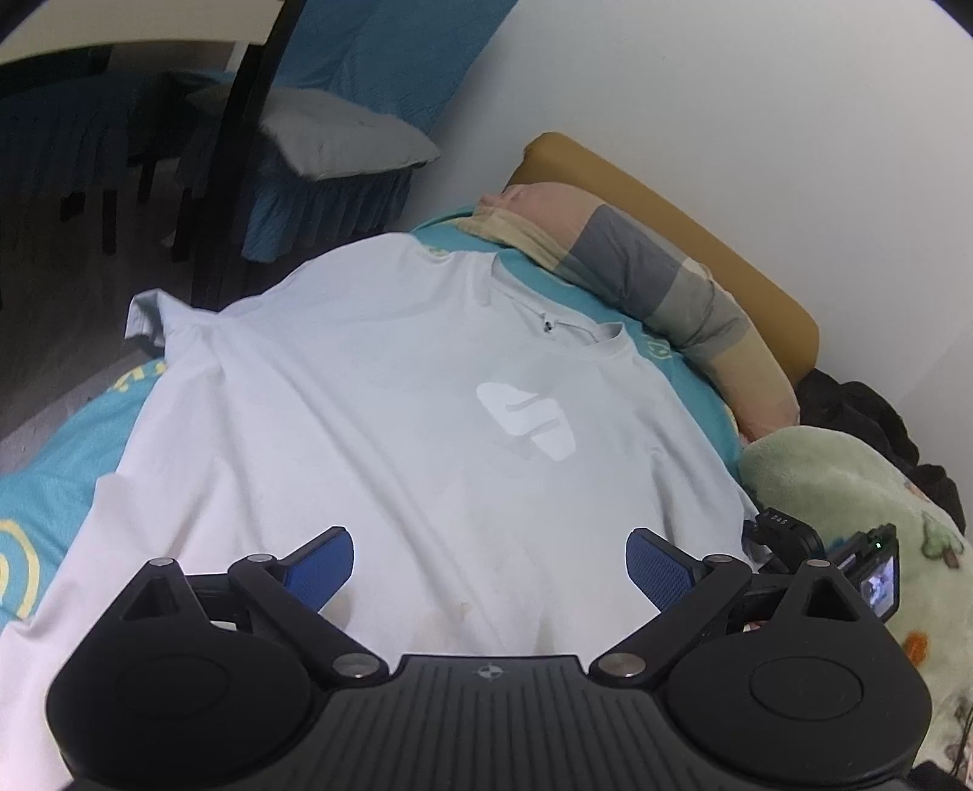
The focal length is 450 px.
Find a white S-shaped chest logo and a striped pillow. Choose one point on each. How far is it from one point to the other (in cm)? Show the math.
White S-shaped chest logo: at (528, 420), depth ≈ 34.4 cm
Striped pillow: at (663, 286), depth ≈ 63.8 cm
Offset in the image plane ≈ 31.3 cm
Depth offset = 63.8 − 34.4 = 29.4 cm
Straight-line distance = √(offset in the image plane² + depth offset²) = √(31.3² + 29.4²) = 42.9 cm
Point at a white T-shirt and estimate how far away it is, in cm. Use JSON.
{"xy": [426, 414], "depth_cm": 29.7}
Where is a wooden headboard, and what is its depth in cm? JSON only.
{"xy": [718, 244], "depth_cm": 87.2}
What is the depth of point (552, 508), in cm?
29.2
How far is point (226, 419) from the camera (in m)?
0.223
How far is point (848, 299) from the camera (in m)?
0.845
